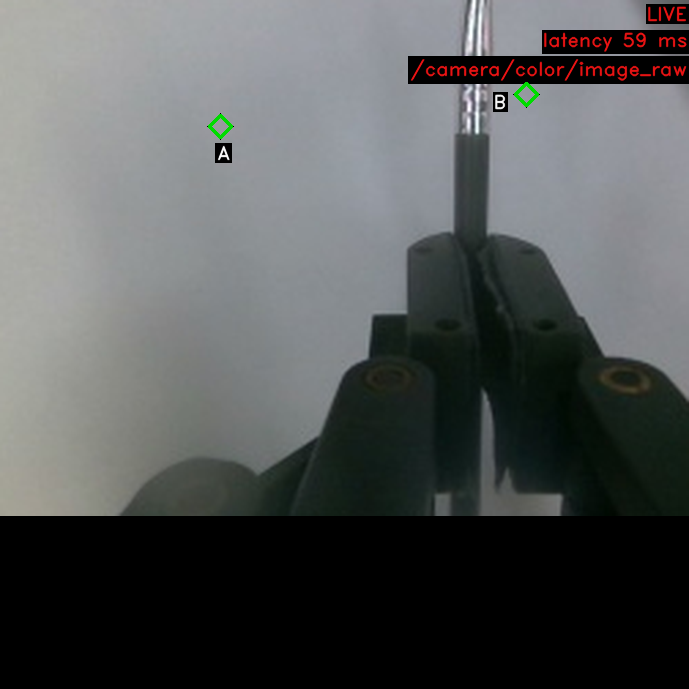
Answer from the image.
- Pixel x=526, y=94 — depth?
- 0.144m from the camera.
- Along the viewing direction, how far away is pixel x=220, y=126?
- Roughly 0.156m from the viewpoint.
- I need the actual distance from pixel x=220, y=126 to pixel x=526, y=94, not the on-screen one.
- It comes to 0.078m.
